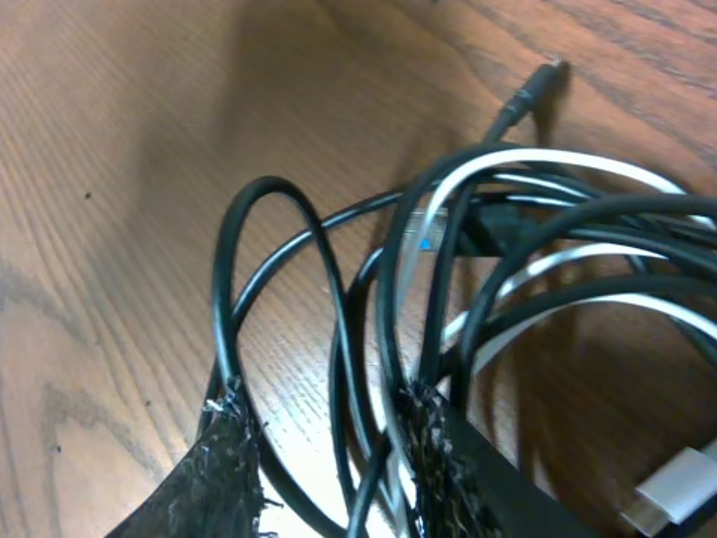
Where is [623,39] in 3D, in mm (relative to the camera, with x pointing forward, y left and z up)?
(155, -82, 71)

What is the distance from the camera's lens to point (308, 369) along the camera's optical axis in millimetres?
171

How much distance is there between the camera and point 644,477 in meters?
0.129

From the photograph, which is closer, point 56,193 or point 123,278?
point 123,278

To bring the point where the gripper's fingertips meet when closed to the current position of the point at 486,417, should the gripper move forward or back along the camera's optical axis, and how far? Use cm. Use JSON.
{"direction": "forward", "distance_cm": 5.1}

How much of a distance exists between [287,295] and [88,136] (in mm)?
163

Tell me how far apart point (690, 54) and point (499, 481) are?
145 mm

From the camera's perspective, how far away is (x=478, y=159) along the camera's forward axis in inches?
5.27

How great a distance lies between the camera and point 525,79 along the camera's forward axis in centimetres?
16.5

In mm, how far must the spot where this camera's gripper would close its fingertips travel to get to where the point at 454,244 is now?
63

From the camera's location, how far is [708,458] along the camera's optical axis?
0.121 meters

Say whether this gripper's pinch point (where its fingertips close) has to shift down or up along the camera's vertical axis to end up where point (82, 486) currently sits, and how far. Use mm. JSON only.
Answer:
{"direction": "down", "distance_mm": 60}

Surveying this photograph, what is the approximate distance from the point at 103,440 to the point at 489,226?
0.595 feet

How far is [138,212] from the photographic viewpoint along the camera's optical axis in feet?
0.734

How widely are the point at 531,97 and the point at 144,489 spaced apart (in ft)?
0.668

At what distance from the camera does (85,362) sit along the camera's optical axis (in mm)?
216

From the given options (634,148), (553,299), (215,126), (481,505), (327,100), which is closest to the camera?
(481,505)

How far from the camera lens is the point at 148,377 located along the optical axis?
0.655 feet

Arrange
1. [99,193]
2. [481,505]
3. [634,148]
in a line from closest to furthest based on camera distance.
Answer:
[481,505] < [634,148] < [99,193]

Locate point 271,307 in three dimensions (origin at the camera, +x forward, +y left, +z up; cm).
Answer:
(18.3, 3.4, -1.4)

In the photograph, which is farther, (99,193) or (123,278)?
(99,193)

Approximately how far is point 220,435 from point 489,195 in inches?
4.04

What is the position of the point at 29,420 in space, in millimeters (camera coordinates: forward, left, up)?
(223, 161, -74)

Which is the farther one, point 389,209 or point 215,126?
point 215,126

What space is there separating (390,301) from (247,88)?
14.4 cm

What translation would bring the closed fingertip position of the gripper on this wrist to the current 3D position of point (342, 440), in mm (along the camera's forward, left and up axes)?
(65, -3, -22)

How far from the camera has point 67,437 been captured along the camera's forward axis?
211 millimetres
